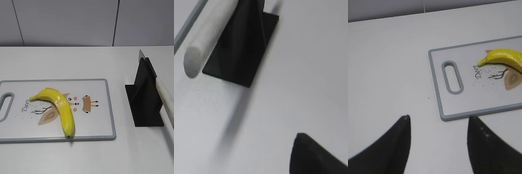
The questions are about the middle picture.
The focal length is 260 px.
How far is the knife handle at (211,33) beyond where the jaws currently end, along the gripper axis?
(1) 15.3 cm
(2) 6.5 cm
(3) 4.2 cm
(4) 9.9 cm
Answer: (1) 15.3 cm
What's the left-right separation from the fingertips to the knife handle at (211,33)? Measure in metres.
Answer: Left 0.013 m.
